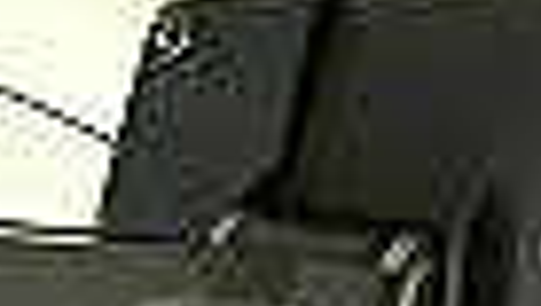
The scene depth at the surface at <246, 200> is 25.7 inches.
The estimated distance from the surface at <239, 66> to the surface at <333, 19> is 4.2 inches.
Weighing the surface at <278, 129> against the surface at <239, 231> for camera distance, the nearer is the surface at <239, 231>.
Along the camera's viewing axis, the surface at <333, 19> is 27.4 inches out.
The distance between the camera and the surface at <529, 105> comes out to 20.1 inches.
